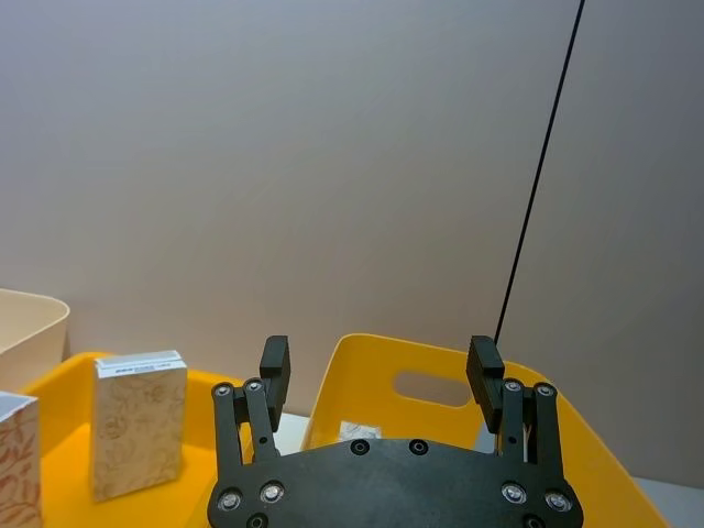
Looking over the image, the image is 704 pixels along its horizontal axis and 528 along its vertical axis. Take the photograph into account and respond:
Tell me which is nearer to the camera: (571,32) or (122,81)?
(571,32)

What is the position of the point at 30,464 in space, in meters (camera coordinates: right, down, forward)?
(-0.199, 0.124, 0.263)

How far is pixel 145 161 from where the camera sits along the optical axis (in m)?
0.44

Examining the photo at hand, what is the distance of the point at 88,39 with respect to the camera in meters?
0.41

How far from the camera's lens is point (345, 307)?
46.0cm

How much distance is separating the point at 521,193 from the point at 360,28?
22.1 centimetres

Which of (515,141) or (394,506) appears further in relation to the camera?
(515,141)

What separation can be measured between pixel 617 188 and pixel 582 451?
9.87 inches

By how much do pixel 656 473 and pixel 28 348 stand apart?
657mm

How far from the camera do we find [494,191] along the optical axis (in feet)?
1.40

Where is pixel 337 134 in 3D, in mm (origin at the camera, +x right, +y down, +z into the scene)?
(-16, -126, 423)

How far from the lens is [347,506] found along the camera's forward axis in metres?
0.11

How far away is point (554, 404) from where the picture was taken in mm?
141

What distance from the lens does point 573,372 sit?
1.516 feet

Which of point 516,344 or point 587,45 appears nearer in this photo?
point 587,45

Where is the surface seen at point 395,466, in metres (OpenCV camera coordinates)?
(0.011, 0.054, 0.114)

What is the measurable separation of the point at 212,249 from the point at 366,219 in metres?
0.16

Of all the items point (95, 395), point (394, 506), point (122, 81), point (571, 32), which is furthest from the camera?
point (122, 81)

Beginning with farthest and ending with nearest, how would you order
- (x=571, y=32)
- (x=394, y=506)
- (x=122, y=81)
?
(x=122, y=81) → (x=571, y=32) → (x=394, y=506)

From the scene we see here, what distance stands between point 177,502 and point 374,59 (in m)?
0.42

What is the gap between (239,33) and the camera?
0.41 meters

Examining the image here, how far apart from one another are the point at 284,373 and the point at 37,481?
231mm

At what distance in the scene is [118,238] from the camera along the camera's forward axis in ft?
1.49
